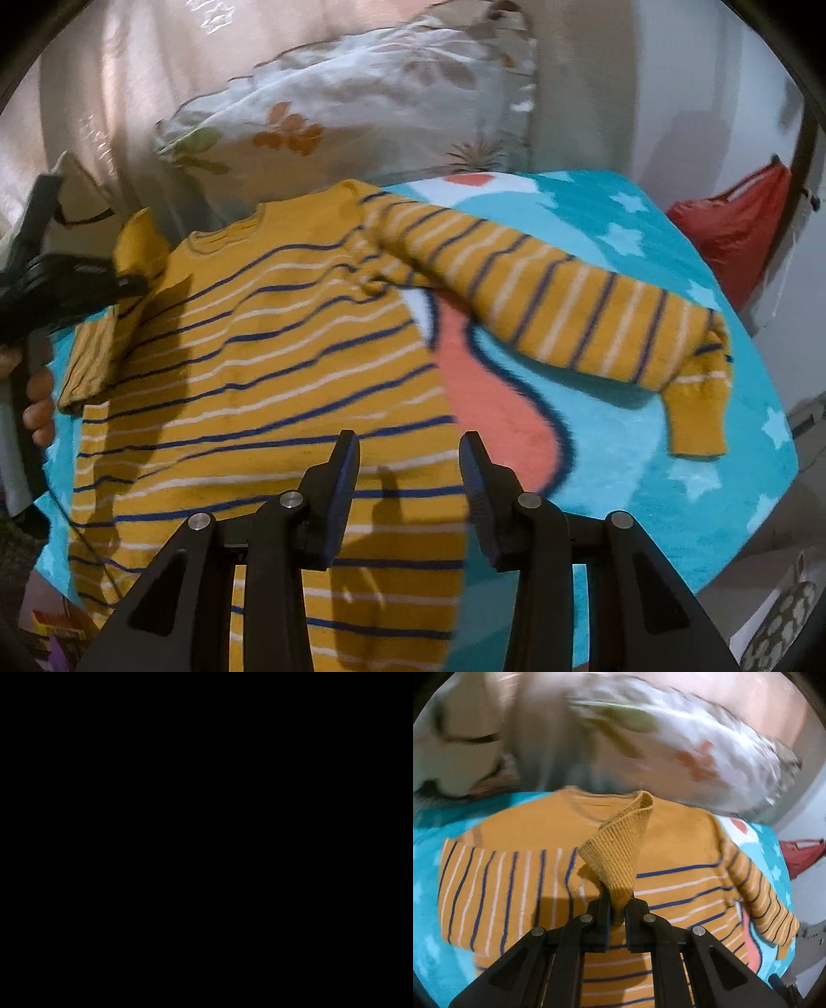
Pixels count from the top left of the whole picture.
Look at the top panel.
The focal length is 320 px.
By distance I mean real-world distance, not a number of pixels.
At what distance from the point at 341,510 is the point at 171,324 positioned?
0.33 m

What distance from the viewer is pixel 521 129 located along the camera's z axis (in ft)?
1.05

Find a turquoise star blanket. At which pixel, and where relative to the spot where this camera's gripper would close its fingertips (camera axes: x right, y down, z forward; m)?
(646, 414), offset (0.176, 0.009, 0.057)

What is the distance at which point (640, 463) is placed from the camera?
0.558ft

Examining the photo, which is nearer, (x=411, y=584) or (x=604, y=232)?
(x=411, y=584)

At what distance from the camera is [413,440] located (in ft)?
0.60

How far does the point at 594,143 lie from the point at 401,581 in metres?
0.55

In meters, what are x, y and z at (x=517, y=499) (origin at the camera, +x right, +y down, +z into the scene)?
(0.029, 0.039, 0.076)

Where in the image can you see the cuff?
(137, 243)

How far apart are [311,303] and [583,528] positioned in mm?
250

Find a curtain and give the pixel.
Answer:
[130, 78]

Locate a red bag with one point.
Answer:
(738,227)

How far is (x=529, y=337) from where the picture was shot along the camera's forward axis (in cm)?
20.1

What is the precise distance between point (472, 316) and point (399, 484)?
0.462 feet

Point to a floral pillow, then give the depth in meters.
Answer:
[362,104], 0.264 meters

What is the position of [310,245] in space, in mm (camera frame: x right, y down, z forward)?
(-98, -107, 293)

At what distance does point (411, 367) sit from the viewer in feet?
0.71

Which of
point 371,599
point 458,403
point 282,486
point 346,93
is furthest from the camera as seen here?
point 346,93

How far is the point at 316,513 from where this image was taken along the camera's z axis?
0.07 metres

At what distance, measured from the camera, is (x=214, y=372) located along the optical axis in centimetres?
24.1

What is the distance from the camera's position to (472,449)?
4.09 inches

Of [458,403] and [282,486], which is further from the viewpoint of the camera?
[458,403]
